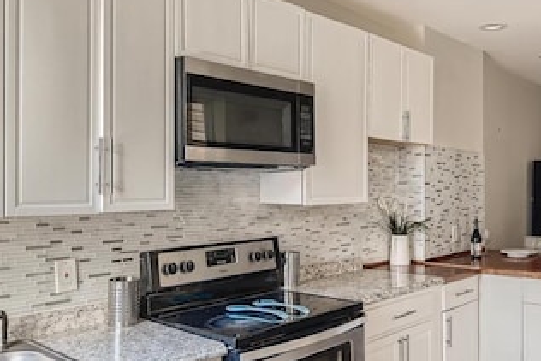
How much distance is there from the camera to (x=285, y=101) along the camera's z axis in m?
2.55

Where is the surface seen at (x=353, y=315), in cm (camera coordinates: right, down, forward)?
(36, 58, 242)

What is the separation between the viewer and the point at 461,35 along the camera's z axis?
388cm

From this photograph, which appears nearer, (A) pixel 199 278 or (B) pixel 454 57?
(A) pixel 199 278

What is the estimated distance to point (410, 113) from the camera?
3354mm

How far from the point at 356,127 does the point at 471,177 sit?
1.71m

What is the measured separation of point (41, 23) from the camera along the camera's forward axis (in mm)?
1902

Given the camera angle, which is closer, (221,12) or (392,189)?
(221,12)

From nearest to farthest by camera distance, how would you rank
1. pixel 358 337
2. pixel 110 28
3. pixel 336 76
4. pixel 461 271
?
pixel 110 28
pixel 358 337
pixel 336 76
pixel 461 271

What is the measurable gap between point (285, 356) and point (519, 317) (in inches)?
75.4

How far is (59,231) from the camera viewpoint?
87.8 inches

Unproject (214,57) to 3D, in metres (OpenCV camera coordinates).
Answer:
(-0.21, -0.50, 2.36)

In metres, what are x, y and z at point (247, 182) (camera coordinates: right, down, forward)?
(-0.10, 0.01, 2.85)

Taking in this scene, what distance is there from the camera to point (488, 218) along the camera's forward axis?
4500 millimetres

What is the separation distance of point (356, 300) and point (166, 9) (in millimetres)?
1454

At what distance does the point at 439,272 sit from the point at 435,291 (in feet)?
0.99

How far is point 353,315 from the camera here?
2.42 metres

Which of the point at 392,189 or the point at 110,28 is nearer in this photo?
the point at 110,28

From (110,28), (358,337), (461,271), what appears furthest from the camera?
(461,271)

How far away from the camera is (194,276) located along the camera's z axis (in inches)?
99.7

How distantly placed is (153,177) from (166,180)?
2.3 inches

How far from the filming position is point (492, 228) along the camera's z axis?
4.57 meters

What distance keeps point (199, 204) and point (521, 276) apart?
199 centimetres
